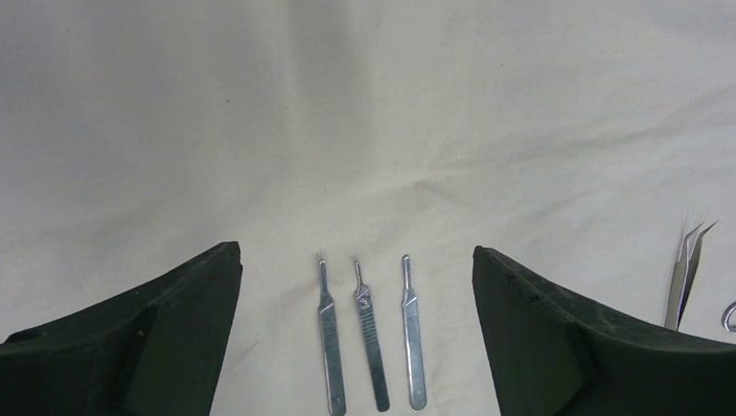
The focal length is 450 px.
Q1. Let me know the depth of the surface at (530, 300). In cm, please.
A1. 9.9 cm

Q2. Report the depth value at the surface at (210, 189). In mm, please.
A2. 224 mm

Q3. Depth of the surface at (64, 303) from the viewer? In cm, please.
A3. 23.4 cm

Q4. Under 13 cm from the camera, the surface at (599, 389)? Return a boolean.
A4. true

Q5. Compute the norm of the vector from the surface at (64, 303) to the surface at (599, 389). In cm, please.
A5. 25.5 cm

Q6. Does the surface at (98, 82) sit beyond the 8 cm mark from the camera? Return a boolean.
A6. true

